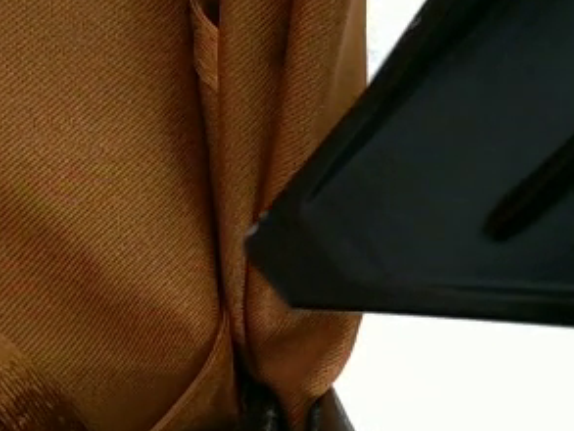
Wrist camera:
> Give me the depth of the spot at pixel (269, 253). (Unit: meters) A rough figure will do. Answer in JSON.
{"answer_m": 0.11}
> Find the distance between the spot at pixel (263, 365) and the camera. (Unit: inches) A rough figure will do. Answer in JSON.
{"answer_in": 5}
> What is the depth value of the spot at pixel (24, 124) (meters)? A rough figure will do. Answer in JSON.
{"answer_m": 0.11}
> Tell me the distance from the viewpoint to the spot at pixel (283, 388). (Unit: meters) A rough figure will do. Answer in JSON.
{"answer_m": 0.13}
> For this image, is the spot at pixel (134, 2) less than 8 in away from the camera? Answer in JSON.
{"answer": true}
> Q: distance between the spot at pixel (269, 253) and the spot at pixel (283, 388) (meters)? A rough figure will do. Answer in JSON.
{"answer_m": 0.03}
